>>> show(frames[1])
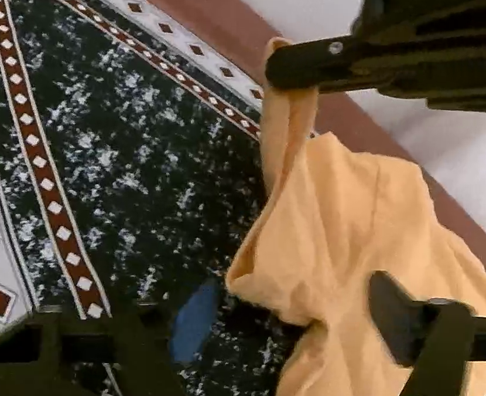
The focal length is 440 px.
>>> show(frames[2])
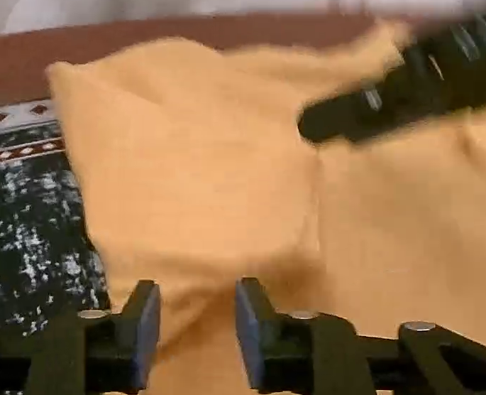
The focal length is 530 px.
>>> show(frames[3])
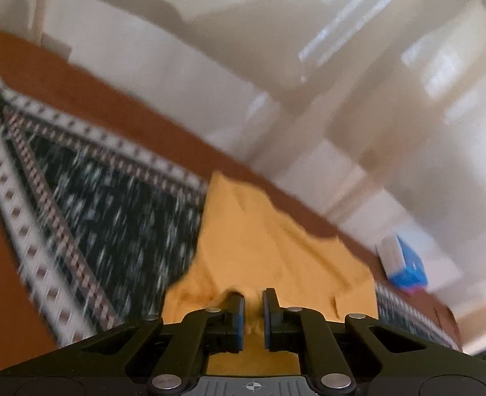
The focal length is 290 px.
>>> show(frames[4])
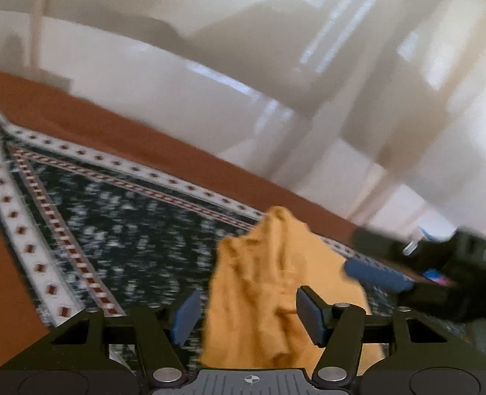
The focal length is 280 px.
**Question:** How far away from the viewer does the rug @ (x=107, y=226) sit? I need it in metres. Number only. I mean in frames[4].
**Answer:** 0.236

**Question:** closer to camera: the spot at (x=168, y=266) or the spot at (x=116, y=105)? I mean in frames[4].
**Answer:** spot at (x=168, y=266)

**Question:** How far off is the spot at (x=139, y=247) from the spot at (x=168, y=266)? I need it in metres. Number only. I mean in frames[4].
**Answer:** 0.032

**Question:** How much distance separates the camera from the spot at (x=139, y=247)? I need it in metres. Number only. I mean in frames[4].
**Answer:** 0.238

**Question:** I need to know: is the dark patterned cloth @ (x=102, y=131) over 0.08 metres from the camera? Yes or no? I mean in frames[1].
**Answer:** Yes.

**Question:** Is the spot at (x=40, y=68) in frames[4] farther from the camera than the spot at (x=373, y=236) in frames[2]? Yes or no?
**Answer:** Yes.

